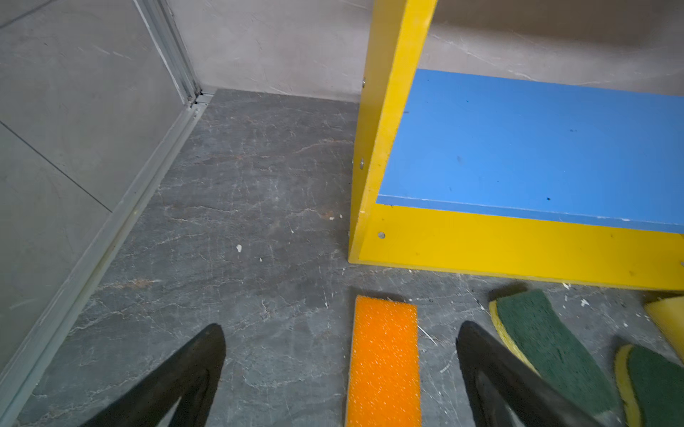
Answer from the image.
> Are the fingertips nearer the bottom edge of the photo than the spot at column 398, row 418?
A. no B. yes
A.
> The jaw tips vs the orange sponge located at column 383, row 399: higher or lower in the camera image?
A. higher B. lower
A.
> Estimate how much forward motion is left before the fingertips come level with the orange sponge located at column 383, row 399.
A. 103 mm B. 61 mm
B.
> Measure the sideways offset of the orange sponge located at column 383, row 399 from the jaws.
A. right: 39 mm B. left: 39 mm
A.
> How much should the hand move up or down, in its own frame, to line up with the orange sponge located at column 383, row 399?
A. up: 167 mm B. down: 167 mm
B.
